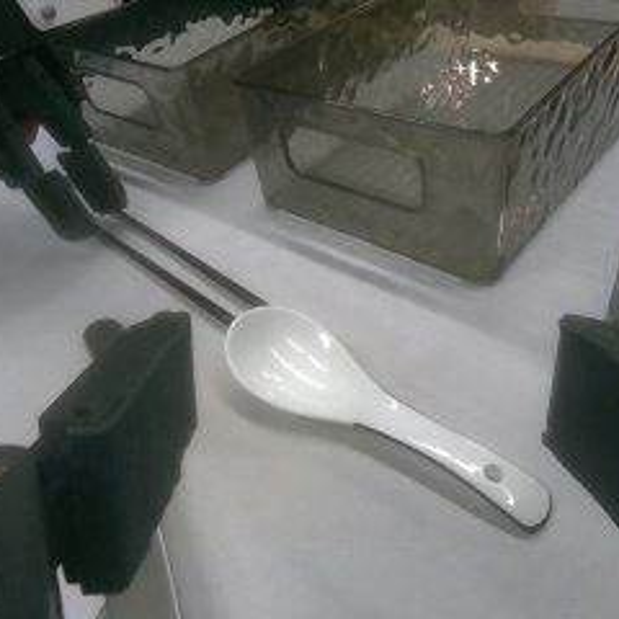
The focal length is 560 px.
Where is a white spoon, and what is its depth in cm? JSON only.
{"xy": [292, 367], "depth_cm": 23.4}
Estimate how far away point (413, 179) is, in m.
0.270
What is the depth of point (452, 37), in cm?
43.1
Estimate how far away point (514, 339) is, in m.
0.237
